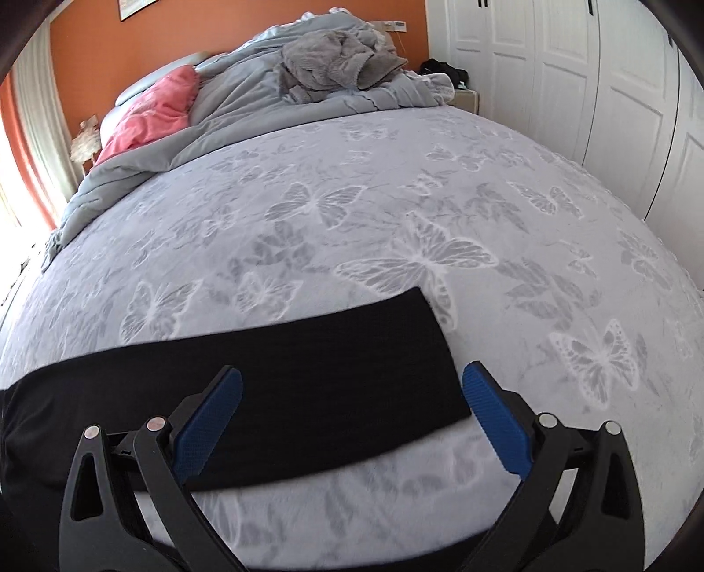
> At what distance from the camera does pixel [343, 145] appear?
~54.1 centimeters
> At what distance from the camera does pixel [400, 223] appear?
~31.8 centimeters
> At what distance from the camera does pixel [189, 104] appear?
~76.2 centimeters
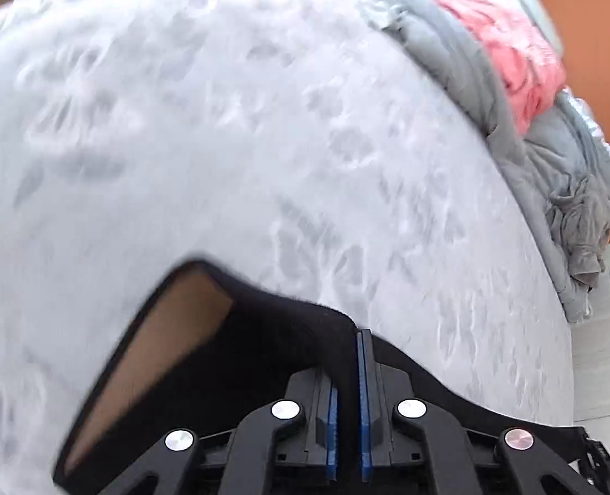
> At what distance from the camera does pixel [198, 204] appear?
~24.0 centimeters
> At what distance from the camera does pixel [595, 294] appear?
~180.4 centimeters
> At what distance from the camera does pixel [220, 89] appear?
~28.3 centimeters
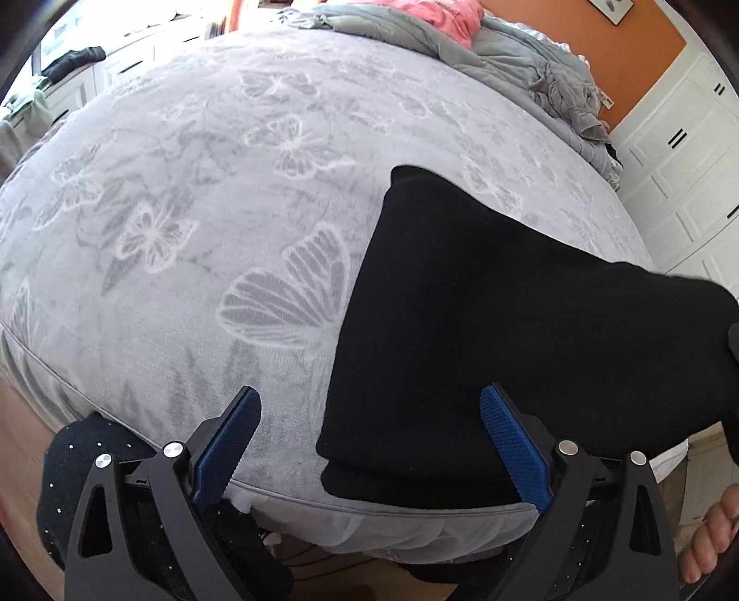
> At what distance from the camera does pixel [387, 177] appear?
~26.9 centimeters
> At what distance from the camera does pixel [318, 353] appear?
~17.3 centimeters
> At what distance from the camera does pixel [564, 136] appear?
~89.1 centimeters
